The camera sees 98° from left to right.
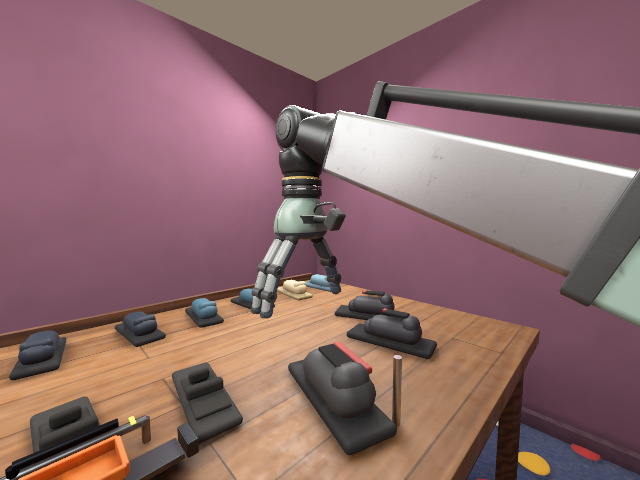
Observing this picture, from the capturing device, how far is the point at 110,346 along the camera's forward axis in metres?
0.874

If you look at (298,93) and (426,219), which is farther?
(298,93)

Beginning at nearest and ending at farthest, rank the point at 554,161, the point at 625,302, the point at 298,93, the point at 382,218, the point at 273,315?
the point at 625,302 < the point at 554,161 < the point at 273,315 < the point at 382,218 < the point at 298,93

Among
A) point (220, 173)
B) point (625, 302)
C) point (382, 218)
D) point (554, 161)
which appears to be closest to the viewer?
point (625, 302)

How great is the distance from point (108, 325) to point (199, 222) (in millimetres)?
909

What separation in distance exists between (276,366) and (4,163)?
152.2 centimetres

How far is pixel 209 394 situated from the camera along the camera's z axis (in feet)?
1.955

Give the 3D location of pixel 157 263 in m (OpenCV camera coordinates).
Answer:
(-0.978, 0.141, 1.682)

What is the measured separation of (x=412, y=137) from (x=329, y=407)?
534 mm

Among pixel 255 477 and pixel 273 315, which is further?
pixel 273 315

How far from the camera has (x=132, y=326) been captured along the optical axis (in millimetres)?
903

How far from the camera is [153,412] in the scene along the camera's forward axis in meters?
0.582

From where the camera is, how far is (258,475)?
0.441 meters

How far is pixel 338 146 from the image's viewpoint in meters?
0.311

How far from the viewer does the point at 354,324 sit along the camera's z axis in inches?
41.13

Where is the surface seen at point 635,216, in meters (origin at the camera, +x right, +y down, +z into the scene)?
(0.164, -0.012, 0.145)

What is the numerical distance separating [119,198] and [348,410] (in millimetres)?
1629

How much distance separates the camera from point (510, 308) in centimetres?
152.8

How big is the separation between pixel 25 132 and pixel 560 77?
8.183ft

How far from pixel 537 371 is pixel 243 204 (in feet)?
6.671

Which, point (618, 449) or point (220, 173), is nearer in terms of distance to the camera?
point (618, 449)

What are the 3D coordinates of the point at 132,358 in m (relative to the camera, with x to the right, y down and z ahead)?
(-0.537, 0.340, 0.800)

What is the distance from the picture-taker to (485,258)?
62.98 inches
